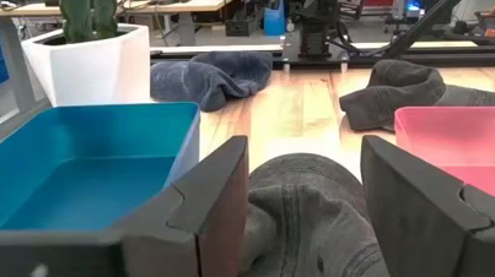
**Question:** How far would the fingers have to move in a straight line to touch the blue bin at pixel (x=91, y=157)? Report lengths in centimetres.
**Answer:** 43.9

